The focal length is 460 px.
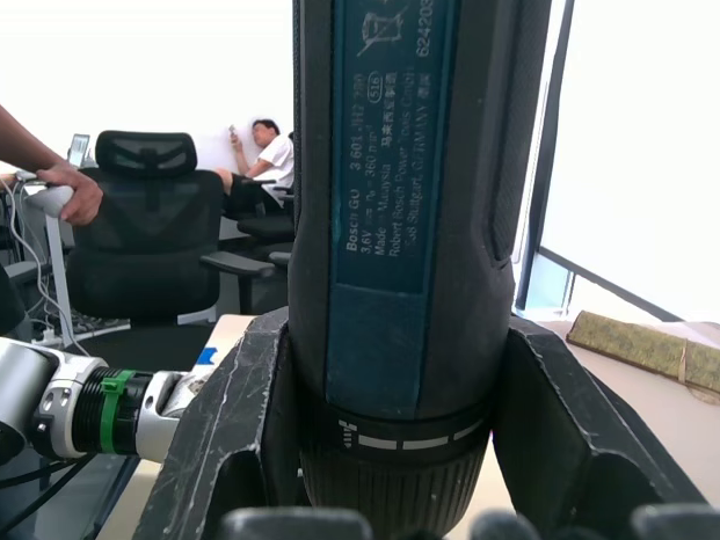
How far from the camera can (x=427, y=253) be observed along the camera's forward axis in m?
0.061

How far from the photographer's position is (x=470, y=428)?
2.93 inches

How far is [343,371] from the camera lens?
0.227ft

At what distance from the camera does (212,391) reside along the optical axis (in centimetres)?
6.5

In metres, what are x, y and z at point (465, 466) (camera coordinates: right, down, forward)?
(0.018, 0.034, 0.078)

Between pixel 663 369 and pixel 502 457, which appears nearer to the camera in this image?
pixel 502 457

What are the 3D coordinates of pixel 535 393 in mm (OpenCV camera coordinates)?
(26, 19, 68)

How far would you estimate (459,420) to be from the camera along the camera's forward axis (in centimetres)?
7.2

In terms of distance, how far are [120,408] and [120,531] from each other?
0.254 feet

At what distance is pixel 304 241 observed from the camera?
0.217ft

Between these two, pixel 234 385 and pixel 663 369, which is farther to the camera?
pixel 663 369

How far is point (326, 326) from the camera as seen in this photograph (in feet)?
0.222

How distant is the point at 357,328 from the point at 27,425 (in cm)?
34.4

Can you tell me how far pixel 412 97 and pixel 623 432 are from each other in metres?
0.051

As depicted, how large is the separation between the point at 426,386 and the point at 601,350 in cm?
63.1

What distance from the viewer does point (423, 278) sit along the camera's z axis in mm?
62

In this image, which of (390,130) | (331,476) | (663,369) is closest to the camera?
(390,130)

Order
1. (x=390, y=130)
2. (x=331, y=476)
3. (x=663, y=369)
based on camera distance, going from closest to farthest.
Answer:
(x=390, y=130) < (x=331, y=476) < (x=663, y=369)

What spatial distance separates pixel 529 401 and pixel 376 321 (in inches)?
1.07

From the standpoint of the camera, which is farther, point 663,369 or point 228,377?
point 663,369

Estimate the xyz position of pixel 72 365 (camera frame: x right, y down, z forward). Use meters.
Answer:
(-0.216, 0.072, 0.338)

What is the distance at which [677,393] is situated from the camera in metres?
0.524

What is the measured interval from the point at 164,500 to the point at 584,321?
0.672 meters
